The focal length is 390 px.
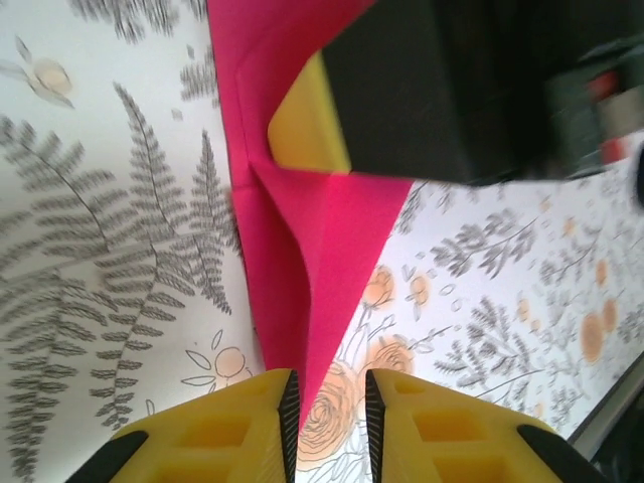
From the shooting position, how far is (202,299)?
129 millimetres

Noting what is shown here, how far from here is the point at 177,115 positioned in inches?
5.01

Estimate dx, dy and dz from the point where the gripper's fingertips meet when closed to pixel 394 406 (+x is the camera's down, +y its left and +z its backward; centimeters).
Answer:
(-0.5, -1.1, 2.3)

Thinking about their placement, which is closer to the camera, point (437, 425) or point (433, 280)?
point (437, 425)

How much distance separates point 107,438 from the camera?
0.111 meters

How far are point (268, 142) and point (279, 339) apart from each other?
72 millimetres

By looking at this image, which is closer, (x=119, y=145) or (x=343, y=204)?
(x=119, y=145)

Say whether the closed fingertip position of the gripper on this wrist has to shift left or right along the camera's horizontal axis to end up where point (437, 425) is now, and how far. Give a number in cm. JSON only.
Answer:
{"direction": "right", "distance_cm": 1.8}

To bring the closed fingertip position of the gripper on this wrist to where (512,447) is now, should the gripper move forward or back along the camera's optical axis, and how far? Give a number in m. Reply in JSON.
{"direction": "back", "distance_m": 0.036}

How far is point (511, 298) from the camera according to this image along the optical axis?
240 millimetres

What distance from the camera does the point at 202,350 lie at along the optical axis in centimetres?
12.8

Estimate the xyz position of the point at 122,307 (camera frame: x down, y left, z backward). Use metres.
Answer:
(0.019, 0.060, -0.115)

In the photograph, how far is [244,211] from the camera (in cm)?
13.8

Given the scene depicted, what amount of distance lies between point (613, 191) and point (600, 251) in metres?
0.065

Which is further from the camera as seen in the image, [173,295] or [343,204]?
[343,204]

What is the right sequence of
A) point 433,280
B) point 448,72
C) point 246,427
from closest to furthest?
point 246,427 → point 448,72 → point 433,280

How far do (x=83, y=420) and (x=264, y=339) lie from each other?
5.8cm

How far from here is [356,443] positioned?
6.43 inches

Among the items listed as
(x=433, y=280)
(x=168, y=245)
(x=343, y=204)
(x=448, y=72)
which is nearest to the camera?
(x=448, y=72)

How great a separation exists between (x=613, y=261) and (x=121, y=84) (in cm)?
39.0

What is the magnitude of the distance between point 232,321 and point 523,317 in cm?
19.4

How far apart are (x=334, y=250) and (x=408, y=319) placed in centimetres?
5.4

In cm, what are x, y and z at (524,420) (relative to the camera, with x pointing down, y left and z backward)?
(3.0, -3.3, -6.5)

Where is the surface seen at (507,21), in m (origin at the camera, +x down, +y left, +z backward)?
(-0.057, -0.047, -0.100)

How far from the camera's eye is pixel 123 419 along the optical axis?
113 millimetres

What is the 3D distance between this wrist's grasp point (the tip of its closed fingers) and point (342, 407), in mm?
74

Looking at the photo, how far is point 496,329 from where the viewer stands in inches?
8.99
